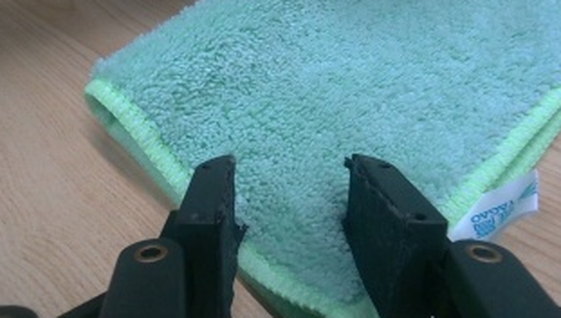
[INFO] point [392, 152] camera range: 10.8 centimetres.
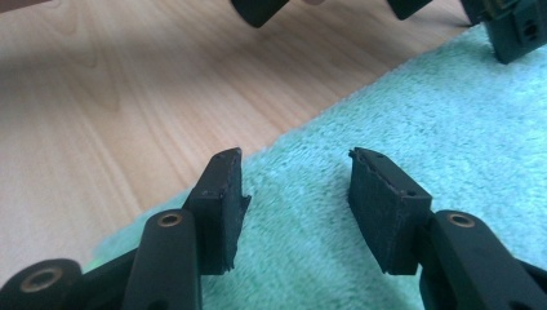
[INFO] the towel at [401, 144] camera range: 10.5 centimetres.
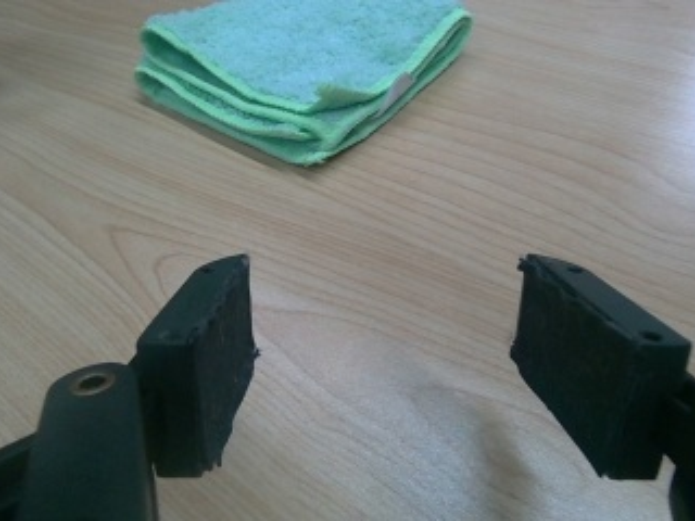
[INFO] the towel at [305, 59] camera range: 21.9 centimetres.
